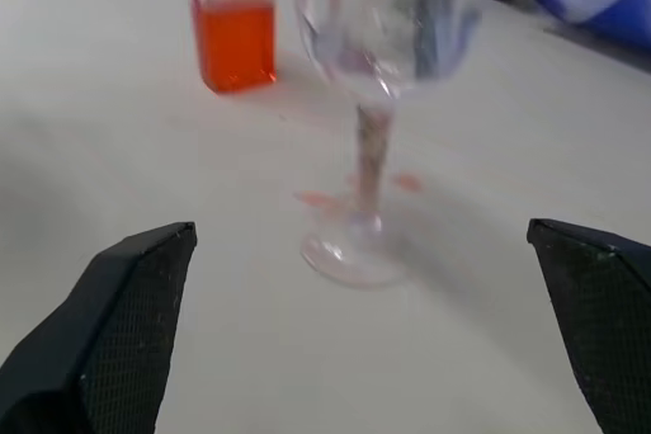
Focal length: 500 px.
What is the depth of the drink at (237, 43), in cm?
39.2
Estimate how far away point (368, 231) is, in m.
0.275
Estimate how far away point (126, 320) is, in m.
0.069
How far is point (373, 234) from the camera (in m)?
0.274
